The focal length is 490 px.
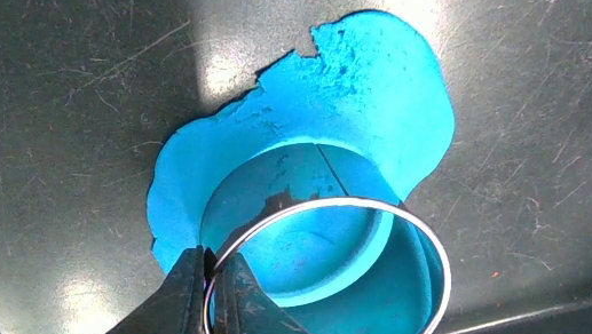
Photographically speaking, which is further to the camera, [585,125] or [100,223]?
[585,125]

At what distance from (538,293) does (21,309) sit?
21.4 centimetres

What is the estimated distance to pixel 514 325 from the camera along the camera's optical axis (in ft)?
0.772

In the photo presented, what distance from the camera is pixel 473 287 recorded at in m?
0.216

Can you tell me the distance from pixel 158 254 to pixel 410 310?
8.5 cm

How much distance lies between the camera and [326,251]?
17.8cm

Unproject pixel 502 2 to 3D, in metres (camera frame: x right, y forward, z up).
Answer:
(0.059, 0.156, 0.047)

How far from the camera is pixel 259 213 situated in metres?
0.129

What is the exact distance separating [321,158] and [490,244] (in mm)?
96

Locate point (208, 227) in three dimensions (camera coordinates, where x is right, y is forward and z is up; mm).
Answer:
(-27, 146, -18)

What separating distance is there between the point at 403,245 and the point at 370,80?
57 millimetres

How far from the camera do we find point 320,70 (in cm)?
14.8

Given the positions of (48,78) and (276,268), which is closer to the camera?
(48,78)

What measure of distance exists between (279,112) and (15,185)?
0.270ft

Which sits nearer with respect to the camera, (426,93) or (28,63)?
(28,63)

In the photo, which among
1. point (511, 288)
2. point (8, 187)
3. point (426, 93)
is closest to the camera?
point (8, 187)

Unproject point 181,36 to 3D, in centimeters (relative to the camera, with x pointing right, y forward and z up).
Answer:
(-3.1, 13.2, 3.5)

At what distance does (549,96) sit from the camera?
0.585 feet

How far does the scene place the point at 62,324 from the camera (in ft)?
0.542

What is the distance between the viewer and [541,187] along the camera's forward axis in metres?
0.198

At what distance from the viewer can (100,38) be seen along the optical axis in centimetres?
12.5

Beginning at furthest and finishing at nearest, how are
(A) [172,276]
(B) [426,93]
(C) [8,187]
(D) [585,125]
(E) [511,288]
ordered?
(E) [511,288] → (D) [585,125] → (B) [426,93] → (C) [8,187] → (A) [172,276]

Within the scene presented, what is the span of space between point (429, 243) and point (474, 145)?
0.050m
